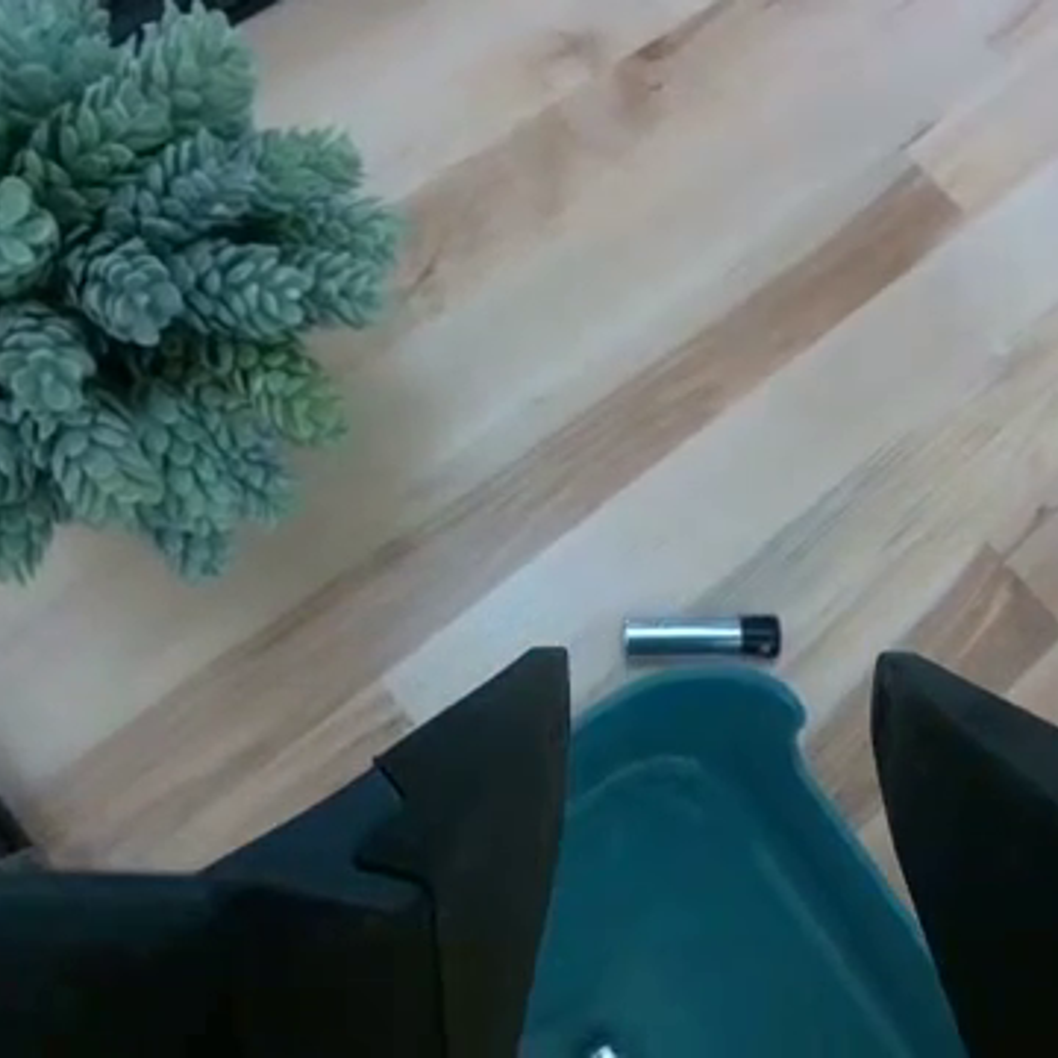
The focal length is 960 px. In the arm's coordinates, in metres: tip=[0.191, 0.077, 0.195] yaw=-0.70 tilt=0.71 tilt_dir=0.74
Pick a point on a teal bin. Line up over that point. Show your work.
Teal bin: pixel (730, 936)
Where the gripper would land: (605, 818)
Gap right in the image: about 0.038 m
Gap up in the image: about -0.034 m
Image right, in the arm's axes = (cos(yaw), sin(yaw)) = (cos(-0.70), sin(-0.70)) = (0.765, -0.644)
Image up, in the arm's axes = (-sin(yaw), cos(yaw)) = (0.644, 0.765)
Move = gap right * image right + gap up * image up = 0.038 * (0.765, -0.644) + (-0.034) * (0.644, 0.765) = (0.007, -0.050) m
Goal = tip + move = (0.191, 0.077) + (0.007, -0.050) = (0.198, 0.027) m
Distance to move = sqrt(0.007^2 + (-0.050)^2) = 0.050 m
Lined up to begin with (within 0.02 m)? 0.050 >= 0.02, so no
